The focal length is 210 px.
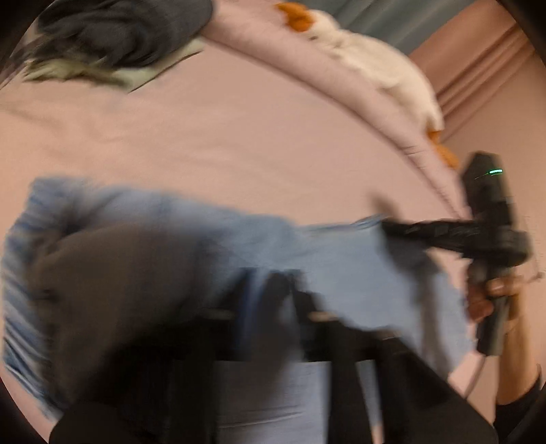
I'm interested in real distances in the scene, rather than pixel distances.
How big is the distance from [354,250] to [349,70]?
0.422m

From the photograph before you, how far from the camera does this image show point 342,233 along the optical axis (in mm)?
201

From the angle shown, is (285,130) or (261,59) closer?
(285,130)

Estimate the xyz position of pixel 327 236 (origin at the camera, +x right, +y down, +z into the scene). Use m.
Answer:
(0.050, 0.013, 0.188)

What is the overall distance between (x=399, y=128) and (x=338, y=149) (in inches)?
10.83

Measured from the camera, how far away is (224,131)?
188mm

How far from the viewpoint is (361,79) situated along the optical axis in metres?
0.383

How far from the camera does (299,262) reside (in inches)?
6.34

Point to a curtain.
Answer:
(477, 68)

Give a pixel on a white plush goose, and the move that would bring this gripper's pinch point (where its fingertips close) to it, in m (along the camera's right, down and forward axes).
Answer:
(375,61), offset (0.317, -0.540, 0.321)

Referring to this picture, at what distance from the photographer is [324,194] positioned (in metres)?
0.218

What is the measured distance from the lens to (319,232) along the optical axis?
0.186 meters

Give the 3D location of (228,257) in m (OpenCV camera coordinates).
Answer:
(-0.029, 0.023, 0.133)

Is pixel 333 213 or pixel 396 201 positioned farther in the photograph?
pixel 396 201

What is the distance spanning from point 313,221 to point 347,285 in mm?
68

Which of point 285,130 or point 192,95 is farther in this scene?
point 285,130

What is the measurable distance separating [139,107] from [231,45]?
0.783 feet

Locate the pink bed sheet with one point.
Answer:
(238, 137)

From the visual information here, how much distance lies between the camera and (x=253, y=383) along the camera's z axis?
4.11 inches

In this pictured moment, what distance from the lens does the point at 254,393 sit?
10.0cm
